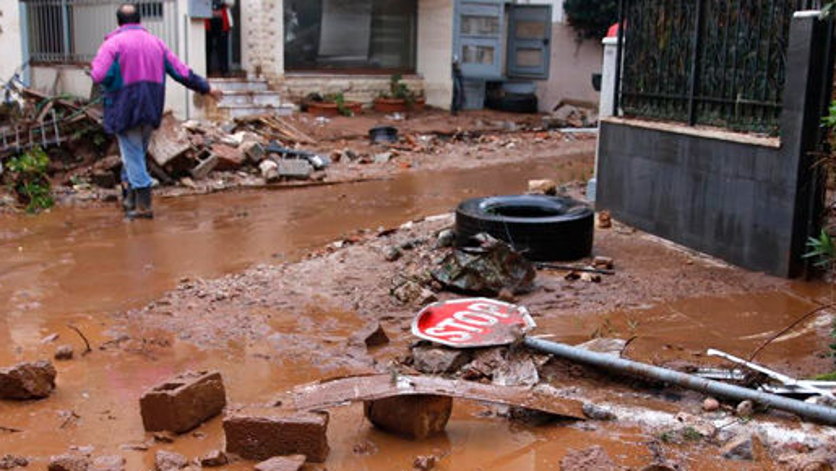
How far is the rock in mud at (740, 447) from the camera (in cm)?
486.3
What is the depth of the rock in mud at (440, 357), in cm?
597.7
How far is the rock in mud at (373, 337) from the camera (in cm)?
648.4
